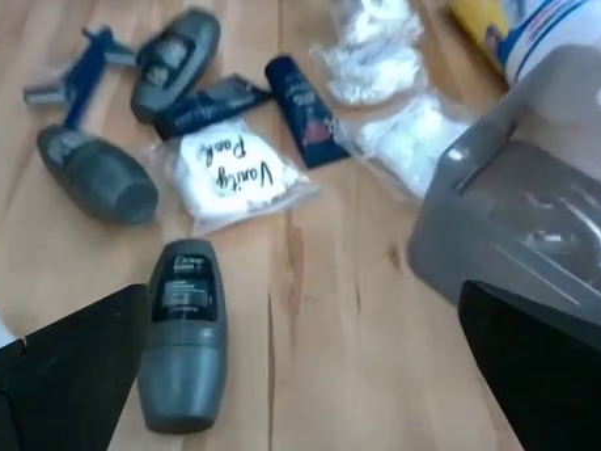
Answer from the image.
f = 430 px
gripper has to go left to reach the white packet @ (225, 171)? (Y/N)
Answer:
Y
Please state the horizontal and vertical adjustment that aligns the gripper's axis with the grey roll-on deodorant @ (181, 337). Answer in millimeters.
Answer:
left 55 millimeters and down 61 millimeters
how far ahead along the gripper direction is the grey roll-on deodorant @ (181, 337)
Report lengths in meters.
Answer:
0.075 meters
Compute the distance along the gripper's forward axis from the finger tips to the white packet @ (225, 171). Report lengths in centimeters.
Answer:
18.2 centimeters
